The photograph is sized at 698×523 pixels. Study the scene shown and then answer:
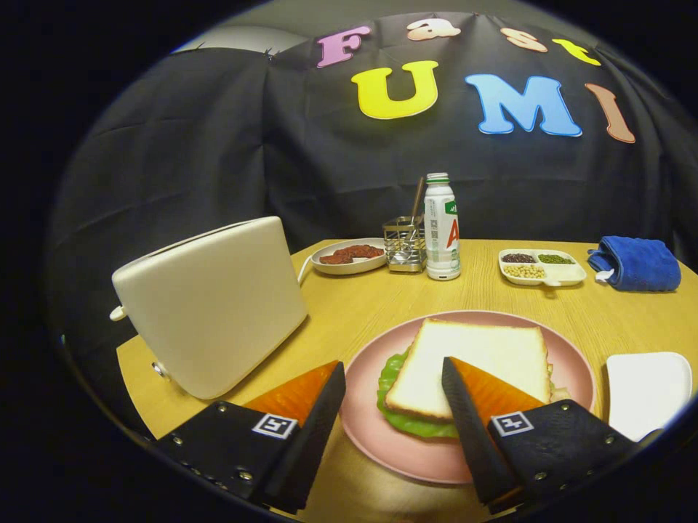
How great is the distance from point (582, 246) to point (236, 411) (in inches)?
28.98

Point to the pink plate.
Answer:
(398, 450)

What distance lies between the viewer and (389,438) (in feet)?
0.39

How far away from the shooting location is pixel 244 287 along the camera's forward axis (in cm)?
23.5

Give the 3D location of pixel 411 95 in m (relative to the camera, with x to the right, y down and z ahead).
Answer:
(0.169, -0.652, 0.597)

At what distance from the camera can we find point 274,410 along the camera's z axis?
0.275ft

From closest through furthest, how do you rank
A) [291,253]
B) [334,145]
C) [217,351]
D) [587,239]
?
[217,351] → [587,239] → [334,145] → [291,253]

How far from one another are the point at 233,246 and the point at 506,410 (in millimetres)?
255

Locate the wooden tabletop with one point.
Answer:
[360,306]

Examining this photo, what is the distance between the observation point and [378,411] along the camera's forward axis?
147 millimetres

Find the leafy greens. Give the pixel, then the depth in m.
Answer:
[402, 418], 0.127 m

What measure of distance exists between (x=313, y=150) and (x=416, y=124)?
0.40 meters

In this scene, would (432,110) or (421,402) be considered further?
(432,110)

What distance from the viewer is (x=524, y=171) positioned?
0.52m

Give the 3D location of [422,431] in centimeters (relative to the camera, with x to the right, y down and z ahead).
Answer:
(4.1, 12.9, 11.3)

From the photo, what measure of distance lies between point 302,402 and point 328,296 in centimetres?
32.1

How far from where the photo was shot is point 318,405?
0.09 metres

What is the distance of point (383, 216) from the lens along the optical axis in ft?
2.56

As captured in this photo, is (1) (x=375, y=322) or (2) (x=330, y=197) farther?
(2) (x=330, y=197)

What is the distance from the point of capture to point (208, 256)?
0.640 feet

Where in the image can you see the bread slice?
(478, 362)
